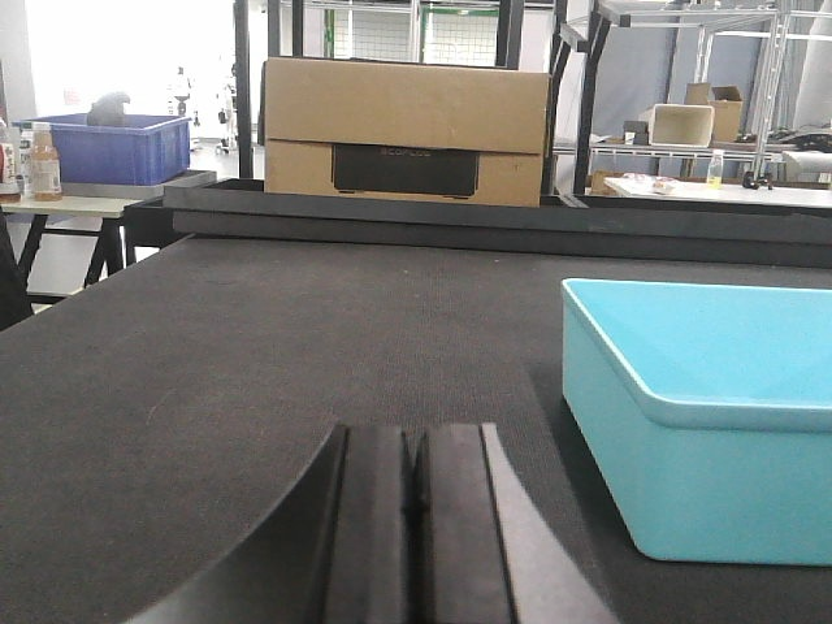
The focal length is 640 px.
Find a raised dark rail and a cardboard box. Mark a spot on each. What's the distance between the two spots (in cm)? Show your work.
Raised dark rail: pixel (521, 215), depth ~ 105.7 cm
Cardboard box: pixel (406, 129), depth ~ 107.4 cm
Difference in the image plane ~ 23.9 cm
Depth difference = 107.4 - 105.7 = 1.7 cm
Straight-line distance = sqrt(difference in the image plane**2 + depth difference**2) = sqrt(23.9**2 + 1.7**2) = 24.0 cm
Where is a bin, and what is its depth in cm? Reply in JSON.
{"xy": [710, 403], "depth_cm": 32.0}
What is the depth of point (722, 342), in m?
0.546
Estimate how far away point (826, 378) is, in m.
0.549
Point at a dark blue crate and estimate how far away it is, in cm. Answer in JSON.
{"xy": [116, 146], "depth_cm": 177.6}
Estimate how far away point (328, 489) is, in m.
0.089
